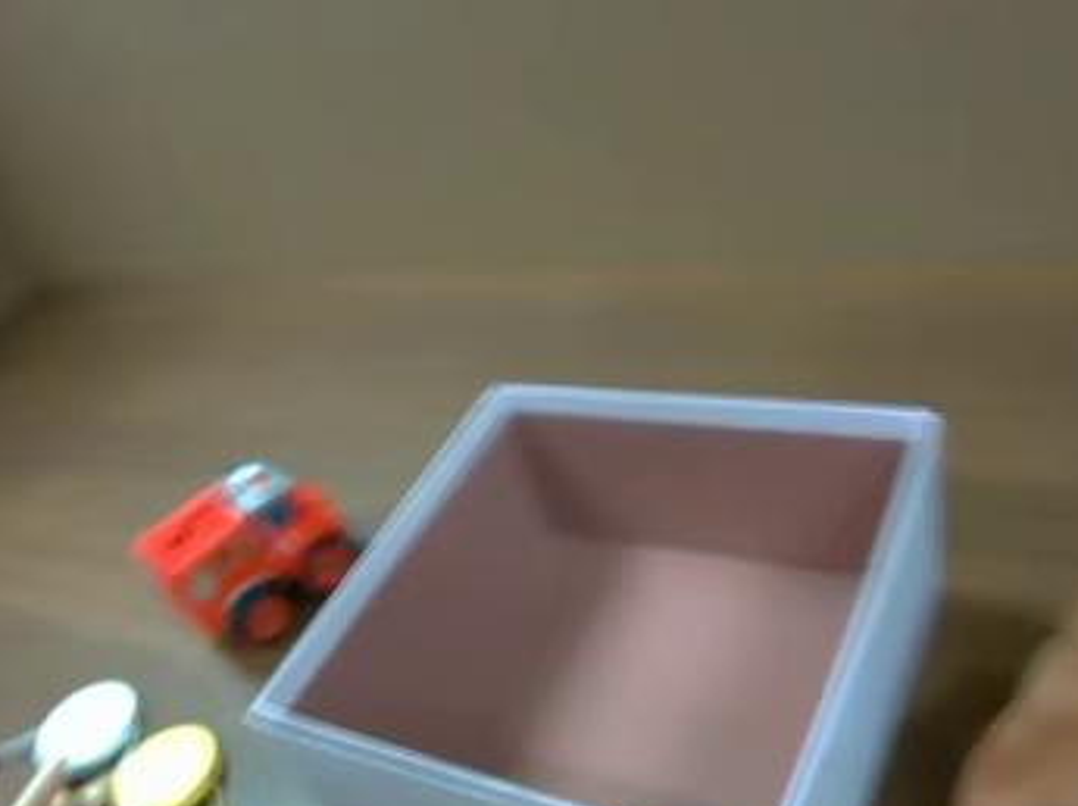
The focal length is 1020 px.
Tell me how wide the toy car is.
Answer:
9.3 cm.
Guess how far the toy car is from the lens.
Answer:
49.8 cm.
